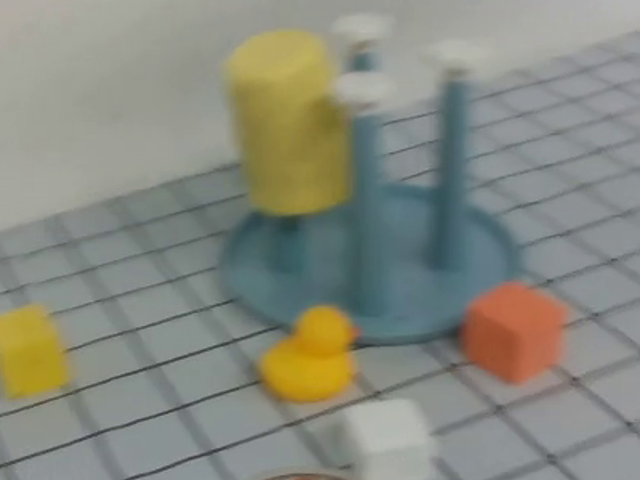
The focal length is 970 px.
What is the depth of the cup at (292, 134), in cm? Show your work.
True span ~ 10.5 cm
Edge pixels: (275, 31), (306, 213)
Span in pixels = sqrt((306 - 275)**2 + (213 - 31)**2) = 185 px
Depth = focal length * true span / span in pixels = 970 * 10.5 / 185 = 55.1 cm
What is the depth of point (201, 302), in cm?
60.3
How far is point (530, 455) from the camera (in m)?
0.47
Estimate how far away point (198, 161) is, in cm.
75.4
